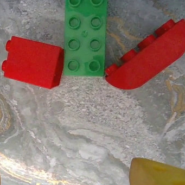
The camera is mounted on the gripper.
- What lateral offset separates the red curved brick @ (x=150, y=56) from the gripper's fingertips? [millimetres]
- right: 58 millimetres
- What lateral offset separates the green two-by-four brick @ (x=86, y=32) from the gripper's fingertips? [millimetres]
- right: 17 millimetres
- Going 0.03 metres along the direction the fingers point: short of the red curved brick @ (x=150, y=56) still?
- yes
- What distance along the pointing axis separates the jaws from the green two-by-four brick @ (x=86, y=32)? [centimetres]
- 9.2 centimetres
